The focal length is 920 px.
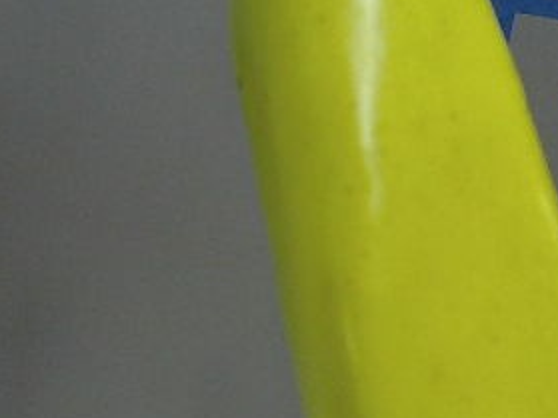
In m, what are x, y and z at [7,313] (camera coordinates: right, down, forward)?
(-0.142, 0.055, 0.506)

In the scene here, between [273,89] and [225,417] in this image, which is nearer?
[273,89]

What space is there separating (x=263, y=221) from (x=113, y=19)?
13.3cm

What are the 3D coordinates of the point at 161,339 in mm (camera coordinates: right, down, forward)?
(-58, 65, 471)

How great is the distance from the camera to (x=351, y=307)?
102 millimetres

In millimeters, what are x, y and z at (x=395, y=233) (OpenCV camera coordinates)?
(13, 3, 101)

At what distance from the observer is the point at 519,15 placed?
0.41 metres

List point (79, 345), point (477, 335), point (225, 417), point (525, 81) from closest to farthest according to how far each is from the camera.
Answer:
point (477, 335), point (525, 81), point (225, 417), point (79, 345)

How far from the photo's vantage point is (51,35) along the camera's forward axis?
19.89 inches

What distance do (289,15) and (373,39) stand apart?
0.01 metres

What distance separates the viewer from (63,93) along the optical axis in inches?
19.71

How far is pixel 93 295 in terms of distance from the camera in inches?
19.19

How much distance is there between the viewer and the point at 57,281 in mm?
496

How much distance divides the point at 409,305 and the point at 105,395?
404 mm

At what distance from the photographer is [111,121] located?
48.9 cm

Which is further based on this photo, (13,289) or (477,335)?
(13,289)

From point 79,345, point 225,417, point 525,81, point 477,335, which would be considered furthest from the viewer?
point 79,345

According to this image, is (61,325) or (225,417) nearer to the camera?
(225,417)

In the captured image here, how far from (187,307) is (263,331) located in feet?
0.14

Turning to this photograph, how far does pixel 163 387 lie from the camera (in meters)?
0.47

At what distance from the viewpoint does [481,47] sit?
109 millimetres
